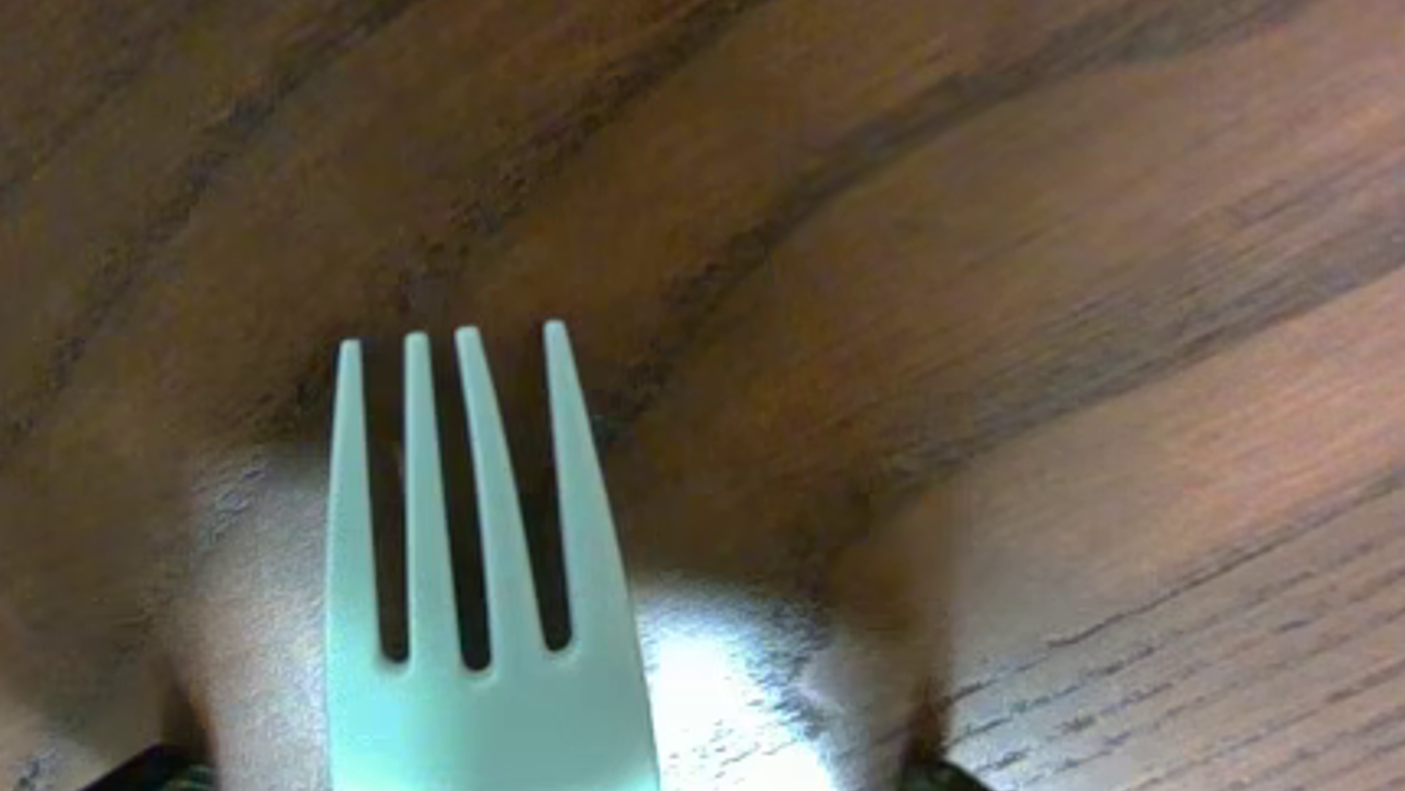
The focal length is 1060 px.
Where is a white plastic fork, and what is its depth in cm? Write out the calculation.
Pixel: (495, 763)
Edge pixels: (329, 700), (642, 676)
Span in pixels = √((642 - 329)² + (700 - 676)²) = 314 px
True span ≈ 2.4 cm
Depth = focal length · true span / span in pixels = 1060 · 2.4 / 314 = 8.1 cm
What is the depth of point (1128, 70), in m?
0.072
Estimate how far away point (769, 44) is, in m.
0.071
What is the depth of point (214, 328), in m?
0.080
